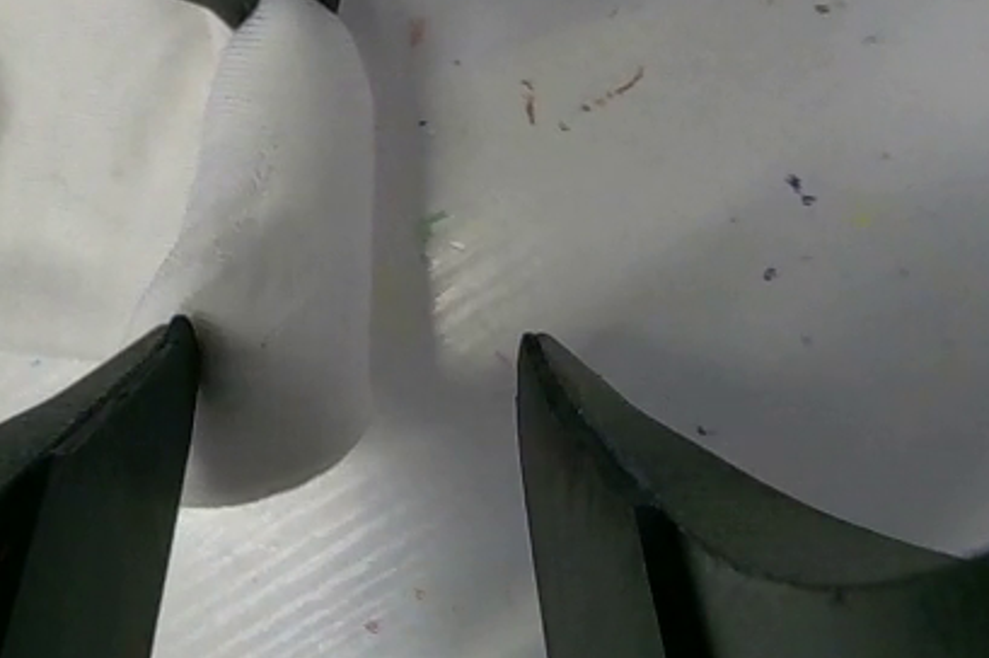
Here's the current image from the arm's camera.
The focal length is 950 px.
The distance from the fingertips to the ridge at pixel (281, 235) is 0.9 in.
